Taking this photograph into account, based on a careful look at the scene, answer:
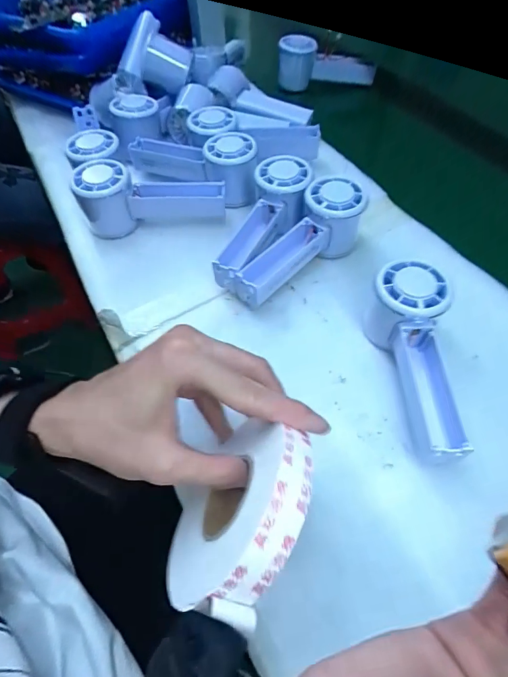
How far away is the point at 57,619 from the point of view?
0.353 meters

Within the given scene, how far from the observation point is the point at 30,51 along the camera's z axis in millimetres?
552

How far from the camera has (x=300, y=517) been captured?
0.167 metres

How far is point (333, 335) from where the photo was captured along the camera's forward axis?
342mm

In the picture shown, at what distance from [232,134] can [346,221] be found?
16.8 centimetres

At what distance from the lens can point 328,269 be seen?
391 millimetres

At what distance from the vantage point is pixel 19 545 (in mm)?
358

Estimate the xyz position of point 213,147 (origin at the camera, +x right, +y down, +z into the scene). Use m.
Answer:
(-0.044, -0.204, 0.415)

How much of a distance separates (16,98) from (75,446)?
624 mm

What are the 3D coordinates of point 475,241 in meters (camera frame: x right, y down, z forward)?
(0.582, -0.255, 1.020)

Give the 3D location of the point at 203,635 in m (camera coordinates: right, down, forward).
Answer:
(-0.019, 0.114, 0.149)

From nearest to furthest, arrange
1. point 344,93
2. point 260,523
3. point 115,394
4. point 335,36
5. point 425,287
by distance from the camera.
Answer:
point 260,523
point 115,394
point 425,287
point 335,36
point 344,93

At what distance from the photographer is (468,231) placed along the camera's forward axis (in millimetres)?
1011

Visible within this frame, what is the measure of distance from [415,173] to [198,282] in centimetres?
76.6

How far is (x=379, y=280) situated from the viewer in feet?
0.986

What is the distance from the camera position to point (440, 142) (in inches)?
33.18

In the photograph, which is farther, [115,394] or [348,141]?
[348,141]

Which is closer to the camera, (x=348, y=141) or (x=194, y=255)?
(x=194, y=255)

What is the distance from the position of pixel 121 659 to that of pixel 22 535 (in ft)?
0.473

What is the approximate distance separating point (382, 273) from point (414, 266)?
25 mm

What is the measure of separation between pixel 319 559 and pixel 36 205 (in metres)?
0.873

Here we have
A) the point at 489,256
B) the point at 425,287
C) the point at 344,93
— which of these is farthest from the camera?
the point at 489,256

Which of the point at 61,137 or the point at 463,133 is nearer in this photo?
the point at 61,137
